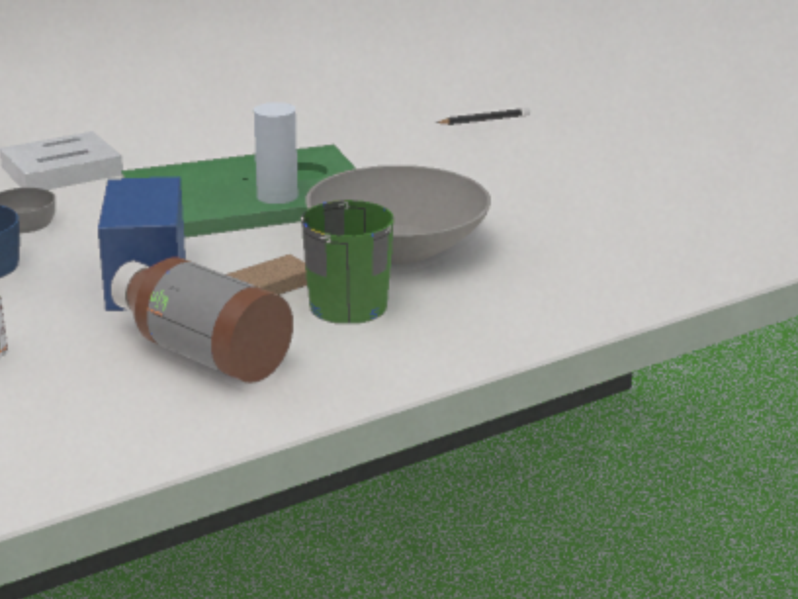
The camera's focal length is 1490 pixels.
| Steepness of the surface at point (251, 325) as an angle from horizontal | 90 deg |
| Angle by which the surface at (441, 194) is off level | 48 deg |
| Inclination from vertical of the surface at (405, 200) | 48 deg |
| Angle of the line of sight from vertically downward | 64 deg |
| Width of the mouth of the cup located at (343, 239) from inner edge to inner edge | 2.2 inches |
